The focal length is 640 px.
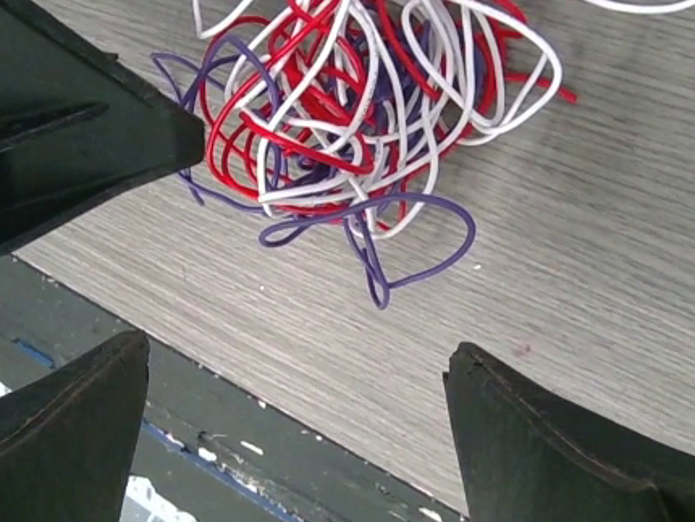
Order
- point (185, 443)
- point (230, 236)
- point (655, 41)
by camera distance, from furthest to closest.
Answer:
point (185, 443) → point (230, 236) → point (655, 41)

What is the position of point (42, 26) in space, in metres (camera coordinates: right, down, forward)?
(-0.065, -0.050, 0.131)

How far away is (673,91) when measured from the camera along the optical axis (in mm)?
174

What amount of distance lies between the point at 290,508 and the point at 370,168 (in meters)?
0.204

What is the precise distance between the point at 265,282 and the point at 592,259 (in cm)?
12.7

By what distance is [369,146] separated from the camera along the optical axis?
0.564ft

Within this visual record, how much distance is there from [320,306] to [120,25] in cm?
13.8

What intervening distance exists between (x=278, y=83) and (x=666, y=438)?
0.547ft

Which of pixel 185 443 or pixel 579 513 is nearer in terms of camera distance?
pixel 579 513

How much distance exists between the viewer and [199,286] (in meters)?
0.281

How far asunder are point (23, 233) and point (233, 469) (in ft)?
0.686

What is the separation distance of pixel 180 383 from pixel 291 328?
3.31 inches

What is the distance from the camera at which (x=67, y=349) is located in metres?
0.347

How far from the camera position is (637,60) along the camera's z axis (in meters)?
0.175

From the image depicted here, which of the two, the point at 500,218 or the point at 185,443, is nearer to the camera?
the point at 500,218

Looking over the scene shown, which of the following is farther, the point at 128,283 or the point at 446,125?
the point at 128,283

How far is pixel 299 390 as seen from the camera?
0.277 m

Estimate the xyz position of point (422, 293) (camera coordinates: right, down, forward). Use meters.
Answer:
(0.027, 0.012, 0.232)

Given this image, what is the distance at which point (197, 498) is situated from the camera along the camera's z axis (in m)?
0.338

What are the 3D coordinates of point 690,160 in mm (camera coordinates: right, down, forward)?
(93, -27, 178)

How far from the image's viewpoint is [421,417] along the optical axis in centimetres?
25.3

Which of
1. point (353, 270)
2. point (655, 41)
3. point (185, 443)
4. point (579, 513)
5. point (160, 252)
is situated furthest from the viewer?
point (185, 443)

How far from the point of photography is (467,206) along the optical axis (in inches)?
8.33
